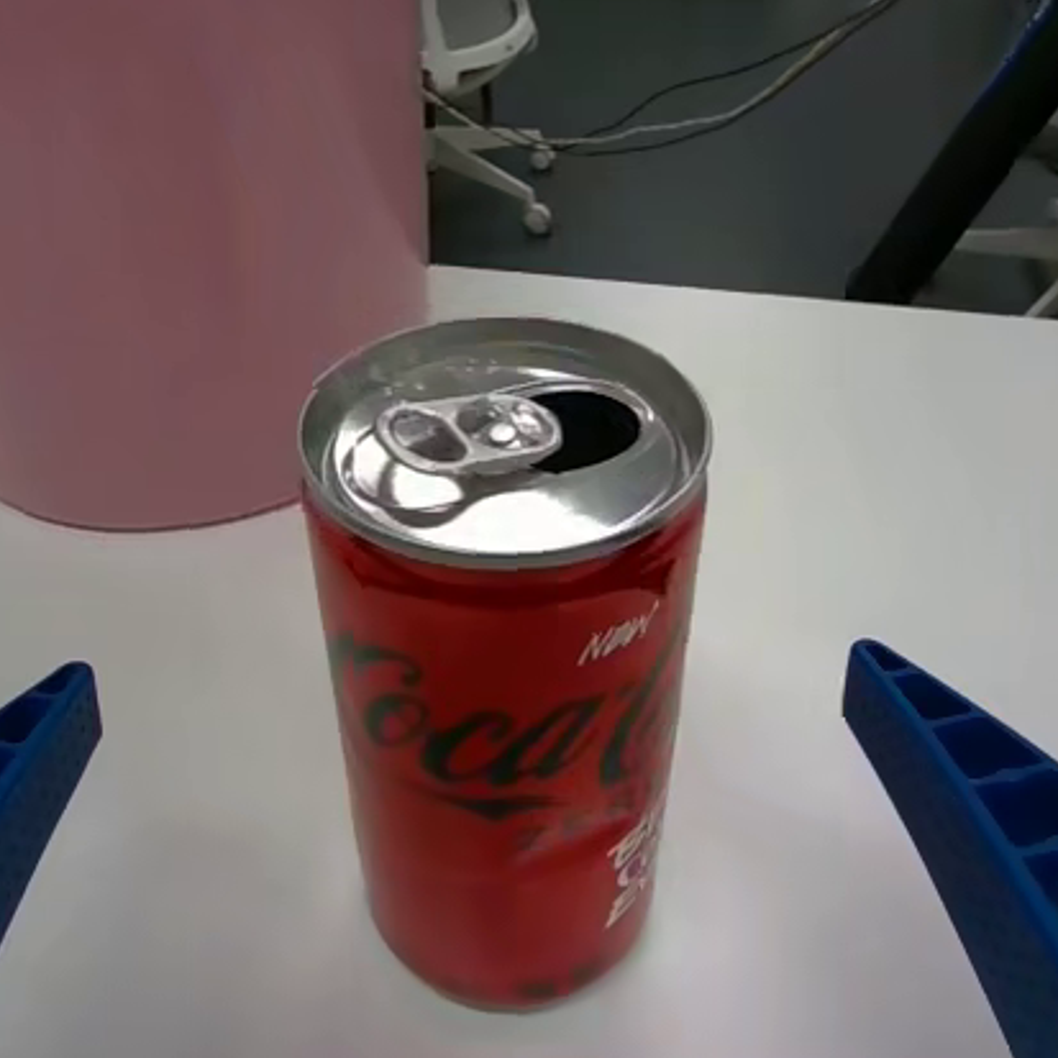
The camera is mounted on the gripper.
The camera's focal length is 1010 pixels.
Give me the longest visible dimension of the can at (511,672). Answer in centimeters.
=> 11.1 centimeters
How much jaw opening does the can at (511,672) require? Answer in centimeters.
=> 4.7 centimeters
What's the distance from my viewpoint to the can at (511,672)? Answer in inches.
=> 4.6 inches
